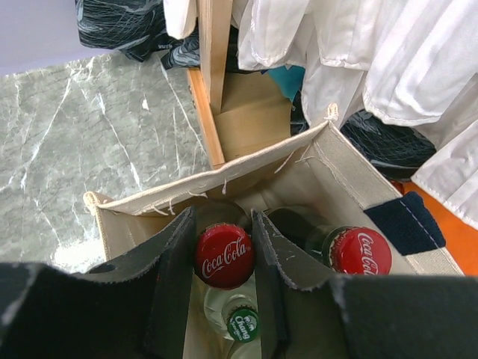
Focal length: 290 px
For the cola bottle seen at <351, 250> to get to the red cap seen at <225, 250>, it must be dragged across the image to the left.
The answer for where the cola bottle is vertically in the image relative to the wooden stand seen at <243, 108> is down.
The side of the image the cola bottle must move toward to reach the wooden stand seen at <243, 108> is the left.
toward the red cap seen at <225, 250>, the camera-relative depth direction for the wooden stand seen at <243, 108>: closer
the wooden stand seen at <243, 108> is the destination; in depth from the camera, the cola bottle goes farther
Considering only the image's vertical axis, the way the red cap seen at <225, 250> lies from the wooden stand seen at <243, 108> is down.
